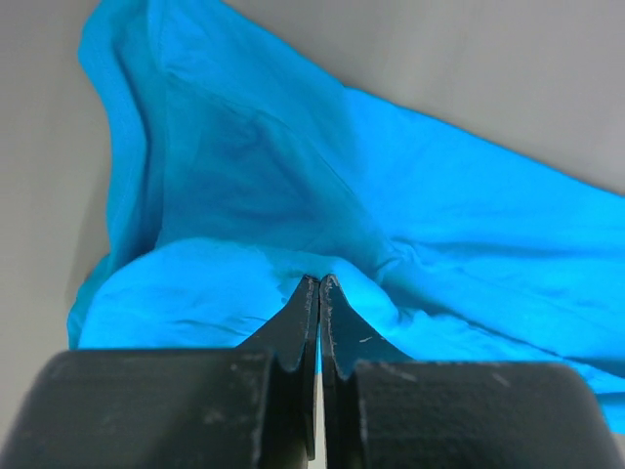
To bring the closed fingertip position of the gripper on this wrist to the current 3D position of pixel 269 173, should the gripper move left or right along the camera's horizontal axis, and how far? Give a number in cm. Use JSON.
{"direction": "left", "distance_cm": 3.5}

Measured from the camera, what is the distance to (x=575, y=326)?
1.146 feet

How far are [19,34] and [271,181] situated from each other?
17.8cm

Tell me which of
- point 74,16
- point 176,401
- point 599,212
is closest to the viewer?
point 176,401

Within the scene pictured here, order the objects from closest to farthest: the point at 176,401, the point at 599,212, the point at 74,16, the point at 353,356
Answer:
the point at 176,401 < the point at 353,356 < the point at 74,16 < the point at 599,212

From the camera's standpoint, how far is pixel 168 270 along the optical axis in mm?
256

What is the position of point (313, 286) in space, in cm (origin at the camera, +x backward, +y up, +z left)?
(-12.9, -1.7, 0.1)

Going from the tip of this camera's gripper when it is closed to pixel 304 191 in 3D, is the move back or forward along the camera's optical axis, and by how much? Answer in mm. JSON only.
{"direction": "forward", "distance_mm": 124}

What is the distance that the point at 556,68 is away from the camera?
28.2 cm

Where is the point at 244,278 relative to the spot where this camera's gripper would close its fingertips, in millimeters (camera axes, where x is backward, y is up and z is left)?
(-119, -12, 52)

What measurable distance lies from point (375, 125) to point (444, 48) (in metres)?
0.074

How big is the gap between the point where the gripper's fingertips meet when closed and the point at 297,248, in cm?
13.4

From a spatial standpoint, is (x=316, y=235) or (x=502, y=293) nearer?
(x=316, y=235)

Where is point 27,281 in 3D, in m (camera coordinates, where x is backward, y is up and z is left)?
(-0.274, -0.034, 0.211)

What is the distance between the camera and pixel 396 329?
12.22 inches

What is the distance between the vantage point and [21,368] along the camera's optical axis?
0.292 m

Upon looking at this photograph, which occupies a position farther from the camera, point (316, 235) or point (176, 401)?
point (316, 235)

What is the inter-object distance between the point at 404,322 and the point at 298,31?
0.232 m

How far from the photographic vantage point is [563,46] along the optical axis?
10.96 inches

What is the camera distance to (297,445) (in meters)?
0.068

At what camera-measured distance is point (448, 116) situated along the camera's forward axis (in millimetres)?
282

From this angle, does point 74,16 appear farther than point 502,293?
No

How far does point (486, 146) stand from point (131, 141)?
25.5cm

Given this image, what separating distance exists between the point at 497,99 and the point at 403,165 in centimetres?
8.7

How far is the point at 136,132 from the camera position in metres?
0.248

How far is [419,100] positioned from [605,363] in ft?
1.044

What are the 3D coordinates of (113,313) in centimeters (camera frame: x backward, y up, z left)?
(-25.8, -5.3, 13.9)
